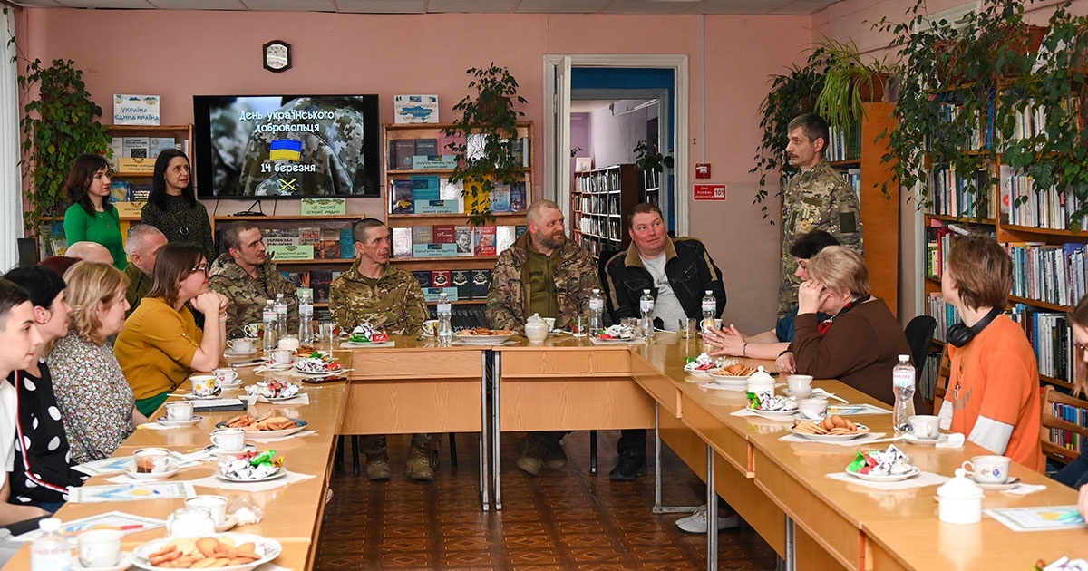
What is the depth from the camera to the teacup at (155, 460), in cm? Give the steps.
Edges: (133, 460), (171, 460)
True size across the view: about 9.2 cm
Size in the image = 171 - 133 = 38 px
Focal length: about 1150 px
Distance = focal length * true size / size in the image = 1150 * 9.2 / 38 = 278.4 cm
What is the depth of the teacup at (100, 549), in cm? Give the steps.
Edges: (78, 548), (121, 548)
True size across the view: about 7.6 cm
Size in the image = 121 - 78 = 43 px
Distance = focal length * true size / size in the image = 1150 * 7.6 / 43 = 203.3 cm
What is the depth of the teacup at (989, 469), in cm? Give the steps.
Edges: (962, 467), (1009, 469)
True size across the view: about 10.5 cm
Size in the image = sqrt((1009 - 962)^2 + (469 - 467)^2) = 47 px
Distance = focal length * true size / size in the image = 1150 * 10.5 / 47 = 256.9 cm
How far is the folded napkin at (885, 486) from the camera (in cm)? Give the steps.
Edges: (828, 478), (949, 477)
True size across the view: about 27.2 cm
Size in the image = sqrt((949 - 828)^2 + (478 - 477)^2) = 121 px
Distance = focal length * true size / size in the image = 1150 * 27.2 / 121 = 258.5 cm
